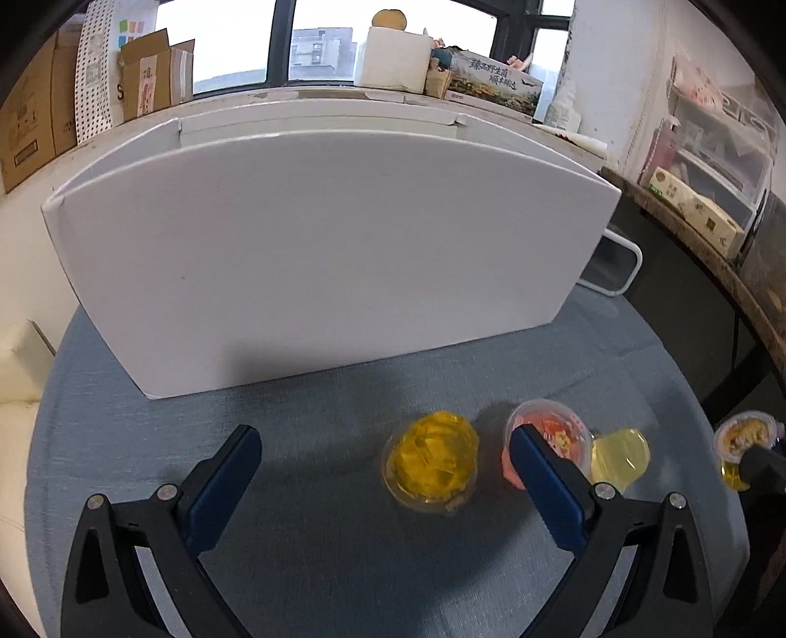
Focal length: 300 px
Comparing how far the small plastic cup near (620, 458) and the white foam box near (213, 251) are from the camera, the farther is the small plastic cup.
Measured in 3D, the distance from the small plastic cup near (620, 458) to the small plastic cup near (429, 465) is 11cm.
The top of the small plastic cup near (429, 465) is 3cm above the table.
